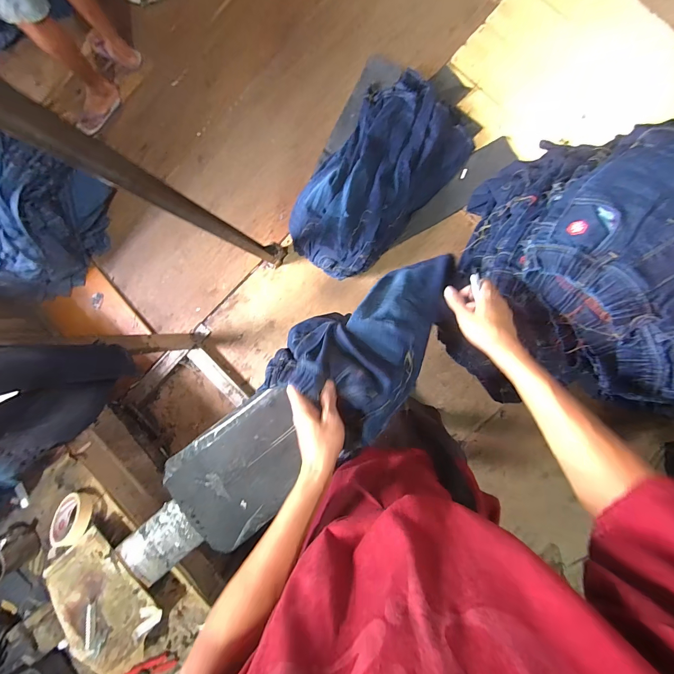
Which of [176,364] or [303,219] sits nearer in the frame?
[303,219]

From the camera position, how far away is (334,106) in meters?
1.458

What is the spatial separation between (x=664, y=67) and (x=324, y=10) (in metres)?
1.429

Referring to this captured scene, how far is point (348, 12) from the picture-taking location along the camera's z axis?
145.5cm

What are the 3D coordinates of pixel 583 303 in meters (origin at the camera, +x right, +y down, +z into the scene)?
(0.372, -0.050, 0.492)

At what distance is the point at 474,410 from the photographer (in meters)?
1.471

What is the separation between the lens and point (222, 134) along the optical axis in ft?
5.073

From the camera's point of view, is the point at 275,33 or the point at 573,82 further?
the point at 275,33

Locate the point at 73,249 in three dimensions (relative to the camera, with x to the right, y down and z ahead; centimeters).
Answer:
(-118.6, -39.4, 146.3)

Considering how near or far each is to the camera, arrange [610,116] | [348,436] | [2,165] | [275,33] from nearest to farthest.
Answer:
[348,436] → [2,165] → [610,116] → [275,33]

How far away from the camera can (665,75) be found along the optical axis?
1299mm

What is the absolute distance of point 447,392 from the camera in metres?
1.487

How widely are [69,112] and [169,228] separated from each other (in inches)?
27.66

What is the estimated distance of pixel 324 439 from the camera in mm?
450

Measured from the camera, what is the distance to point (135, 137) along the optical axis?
157.6 cm

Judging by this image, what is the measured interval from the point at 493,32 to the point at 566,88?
0.385 m

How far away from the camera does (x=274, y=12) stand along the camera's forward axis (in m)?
1.524

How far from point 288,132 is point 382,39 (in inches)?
22.16

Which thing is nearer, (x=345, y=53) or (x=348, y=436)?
(x=348, y=436)

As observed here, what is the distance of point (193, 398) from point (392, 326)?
1298 millimetres

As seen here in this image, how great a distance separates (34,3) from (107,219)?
73.2cm

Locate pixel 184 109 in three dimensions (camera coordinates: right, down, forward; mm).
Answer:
(-728, -1090, 1557)

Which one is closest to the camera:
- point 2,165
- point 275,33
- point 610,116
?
point 2,165
